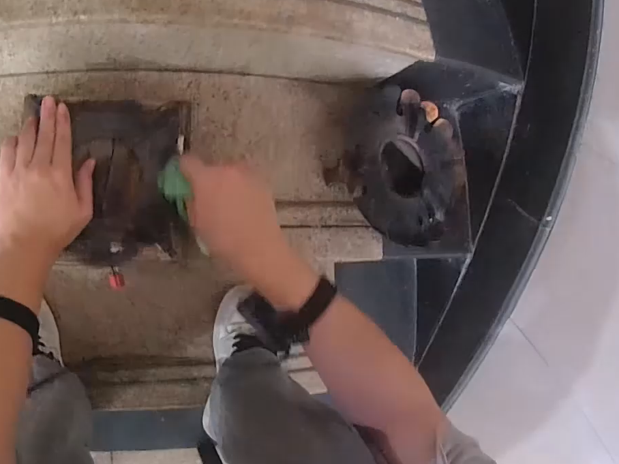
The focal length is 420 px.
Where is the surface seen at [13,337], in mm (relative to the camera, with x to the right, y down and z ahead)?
(-209, 78, 240)

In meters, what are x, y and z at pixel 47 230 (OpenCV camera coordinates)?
(-0.236, -0.002, 0.328)

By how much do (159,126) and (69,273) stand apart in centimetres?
31.9

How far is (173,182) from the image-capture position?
41.5 cm

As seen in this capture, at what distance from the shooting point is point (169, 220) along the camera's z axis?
1.416 ft

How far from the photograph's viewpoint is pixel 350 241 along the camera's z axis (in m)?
0.620

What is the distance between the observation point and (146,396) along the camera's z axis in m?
0.637

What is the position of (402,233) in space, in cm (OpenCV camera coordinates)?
(13.2, 0.2, 58.3)

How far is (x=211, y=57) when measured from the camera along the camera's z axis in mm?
498

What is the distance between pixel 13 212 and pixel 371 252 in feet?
1.603

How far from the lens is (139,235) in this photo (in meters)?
0.421

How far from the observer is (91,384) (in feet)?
1.956

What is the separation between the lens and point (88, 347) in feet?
1.946

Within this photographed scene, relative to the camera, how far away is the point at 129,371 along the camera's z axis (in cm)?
62.6

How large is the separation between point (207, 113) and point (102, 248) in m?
0.234
